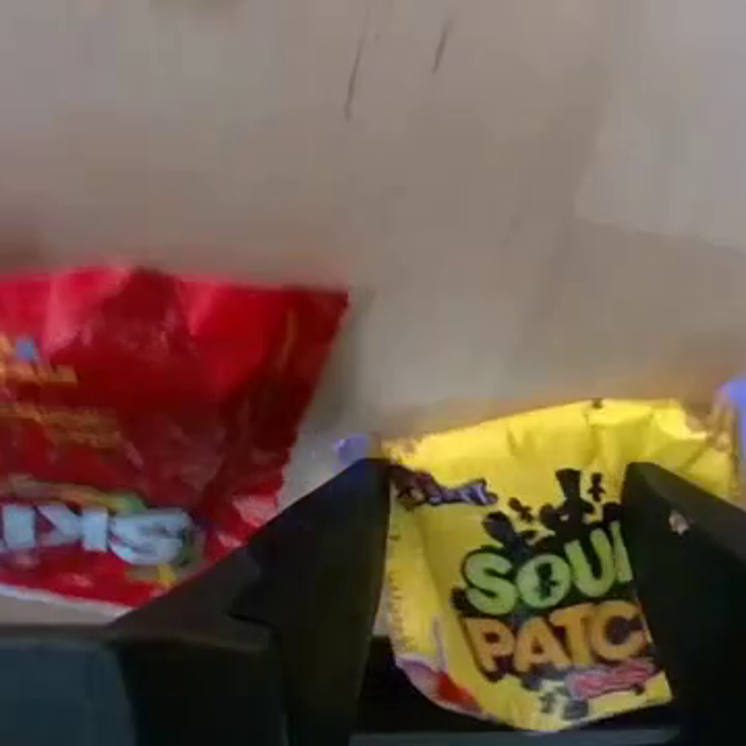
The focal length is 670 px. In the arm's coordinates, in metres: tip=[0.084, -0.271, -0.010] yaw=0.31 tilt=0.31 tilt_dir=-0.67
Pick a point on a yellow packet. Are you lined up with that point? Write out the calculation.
Yellow packet: pixel (519, 635)
Going straight down, the gripper lands at: (513, 495)
Offset right in the picture ≈ -0.003 m
Offset up in the picture ≈ -0.018 m
Picture right, in the arm's axes = (cos(yaw), sin(yaw)) = (cos(0.31), sin(0.31)) = (0.952, 0.305)
Picture up, in the arm's axes = (-sin(yaw), cos(yaw)) = (-0.305, 0.952)
Move = offset right · picture right + offset up · picture up = -0.003 · (0.952, 0.305) + (-0.018) · (-0.305, 0.952) = (0.003, -0.018) m
New position = tip + move = (0.084, -0.271) + (0.003, -0.018) = (0.087, -0.289) m
Length of the move = √(0.003² + (-0.018)²) = 0.018 m
Lined up (within 0.02 m)? 0.018 < 0.02, so yes
